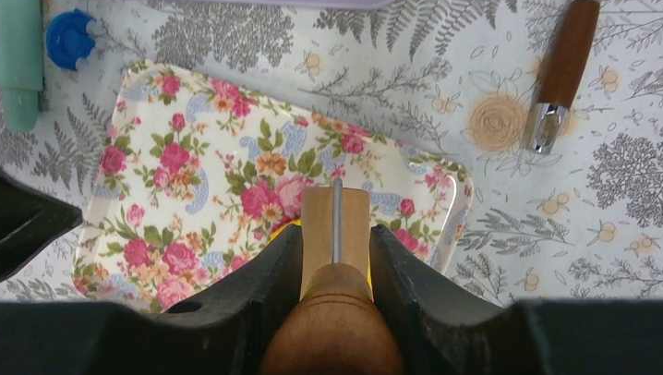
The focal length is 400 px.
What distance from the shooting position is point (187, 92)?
13.21 inches

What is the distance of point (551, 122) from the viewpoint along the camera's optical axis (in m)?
0.285

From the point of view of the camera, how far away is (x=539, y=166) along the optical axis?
1.006 feet

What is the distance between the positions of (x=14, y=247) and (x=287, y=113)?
0.204m

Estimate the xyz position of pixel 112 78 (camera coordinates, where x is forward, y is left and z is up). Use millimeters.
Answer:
(346, 190, 95)

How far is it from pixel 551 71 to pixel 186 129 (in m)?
0.289

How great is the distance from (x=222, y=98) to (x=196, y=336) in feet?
1.022

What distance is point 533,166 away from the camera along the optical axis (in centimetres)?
30.7

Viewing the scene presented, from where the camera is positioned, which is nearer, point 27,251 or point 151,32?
point 27,251

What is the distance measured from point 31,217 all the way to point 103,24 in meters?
0.181

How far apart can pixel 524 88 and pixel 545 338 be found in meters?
0.315

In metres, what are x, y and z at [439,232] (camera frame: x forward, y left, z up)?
(0.318, -0.086, -0.036)

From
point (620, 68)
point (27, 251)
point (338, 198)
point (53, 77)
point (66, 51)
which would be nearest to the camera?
point (338, 198)

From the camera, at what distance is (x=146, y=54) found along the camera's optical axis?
340 millimetres

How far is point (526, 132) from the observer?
1.004 feet

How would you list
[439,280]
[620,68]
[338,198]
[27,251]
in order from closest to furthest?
1. [439,280]
2. [338,198]
3. [27,251]
4. [620,68]

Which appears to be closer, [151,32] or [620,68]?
[620,68]

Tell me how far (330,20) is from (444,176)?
154mm

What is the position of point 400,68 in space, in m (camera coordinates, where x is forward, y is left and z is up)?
(0.314, -0.055, 0.094)

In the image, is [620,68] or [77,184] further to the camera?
[77,184]

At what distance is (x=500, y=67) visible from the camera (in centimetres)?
30.4

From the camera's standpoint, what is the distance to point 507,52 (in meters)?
0.303

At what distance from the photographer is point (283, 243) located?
0.121 m
